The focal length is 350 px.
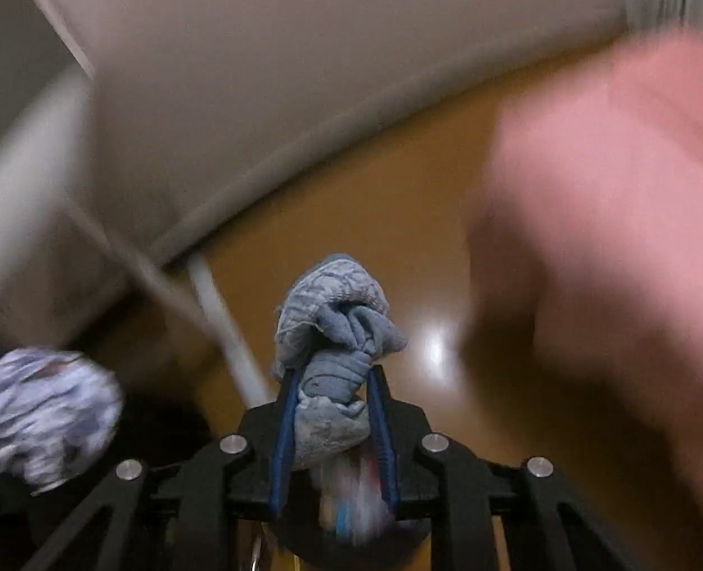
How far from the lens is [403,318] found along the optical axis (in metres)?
0.724

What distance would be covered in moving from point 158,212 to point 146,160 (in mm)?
158

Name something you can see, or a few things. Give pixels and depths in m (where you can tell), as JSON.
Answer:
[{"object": "pink bed", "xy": [640, 265]}, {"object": "wadded grey-blue cloth", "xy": [332, 344], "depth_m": 0.117}]

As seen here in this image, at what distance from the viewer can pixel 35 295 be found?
641mm

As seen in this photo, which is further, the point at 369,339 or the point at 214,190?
the point at 214,190

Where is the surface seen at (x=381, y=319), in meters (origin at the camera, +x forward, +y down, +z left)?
(0.125, 0.012, -0.011)

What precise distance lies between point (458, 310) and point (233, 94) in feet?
2.315

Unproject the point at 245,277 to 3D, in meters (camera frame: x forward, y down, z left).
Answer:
(0.868, -0.022, 0.274)

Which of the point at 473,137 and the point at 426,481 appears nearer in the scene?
the point at 426,481

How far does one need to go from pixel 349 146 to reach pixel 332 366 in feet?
3.325

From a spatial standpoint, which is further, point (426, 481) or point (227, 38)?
point (227, 38)

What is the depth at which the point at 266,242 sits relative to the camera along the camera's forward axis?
0.904 m

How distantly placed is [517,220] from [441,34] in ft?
2.771

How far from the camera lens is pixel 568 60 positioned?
1111 millimetres

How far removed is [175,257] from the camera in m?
0.920

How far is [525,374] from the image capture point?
61.7 centimetres

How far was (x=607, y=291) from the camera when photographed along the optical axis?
30.6cm

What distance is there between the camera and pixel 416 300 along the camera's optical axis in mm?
740
